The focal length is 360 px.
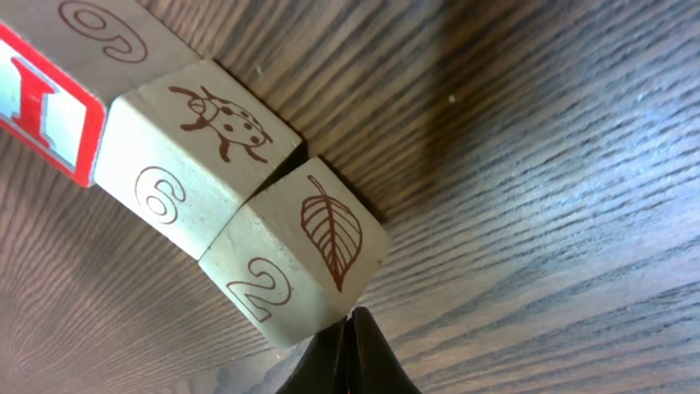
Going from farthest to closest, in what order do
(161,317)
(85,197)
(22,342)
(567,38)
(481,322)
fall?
(22,342) → (161,317) → (85,197) → (481,322) → (567,38)

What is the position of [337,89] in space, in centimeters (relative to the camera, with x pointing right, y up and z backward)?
(-0.2, 2.4, -8.1)

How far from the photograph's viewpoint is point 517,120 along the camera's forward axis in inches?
2.85

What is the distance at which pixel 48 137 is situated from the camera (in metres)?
0.077

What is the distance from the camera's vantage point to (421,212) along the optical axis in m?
0.093

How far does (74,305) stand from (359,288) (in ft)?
0.709

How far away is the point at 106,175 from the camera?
0.261ft

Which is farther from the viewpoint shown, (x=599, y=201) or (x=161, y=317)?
(x=161, y=317)

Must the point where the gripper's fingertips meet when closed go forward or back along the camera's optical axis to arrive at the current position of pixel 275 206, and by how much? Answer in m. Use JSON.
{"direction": "back", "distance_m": 0.018}

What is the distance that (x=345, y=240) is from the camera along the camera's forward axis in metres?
0.085

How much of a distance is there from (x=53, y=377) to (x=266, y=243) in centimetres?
40.0

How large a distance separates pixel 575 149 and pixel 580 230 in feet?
0.069

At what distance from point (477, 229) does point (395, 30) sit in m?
0.051

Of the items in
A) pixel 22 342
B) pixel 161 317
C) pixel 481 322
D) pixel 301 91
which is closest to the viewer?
pixel 301 91

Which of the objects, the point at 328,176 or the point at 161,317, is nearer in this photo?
the point at 328,176

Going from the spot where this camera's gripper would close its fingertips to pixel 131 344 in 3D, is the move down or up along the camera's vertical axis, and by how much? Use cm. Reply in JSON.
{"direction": "down", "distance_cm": 5.7}

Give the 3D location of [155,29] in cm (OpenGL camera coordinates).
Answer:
(-4.6, 4.0, -8.5)

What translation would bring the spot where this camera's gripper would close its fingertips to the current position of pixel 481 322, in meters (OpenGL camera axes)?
(0.041, -0.004, -0.013)

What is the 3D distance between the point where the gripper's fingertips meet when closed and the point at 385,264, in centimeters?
2.2

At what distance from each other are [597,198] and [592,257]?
0.017 meters

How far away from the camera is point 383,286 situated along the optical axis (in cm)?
11.3

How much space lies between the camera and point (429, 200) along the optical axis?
90 mm

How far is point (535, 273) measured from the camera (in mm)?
91

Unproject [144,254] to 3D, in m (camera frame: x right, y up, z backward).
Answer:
(-0.086, -0.025, -0.151)

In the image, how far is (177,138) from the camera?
0.071 meters

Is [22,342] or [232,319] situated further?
[22,342]

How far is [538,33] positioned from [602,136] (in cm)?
2.4
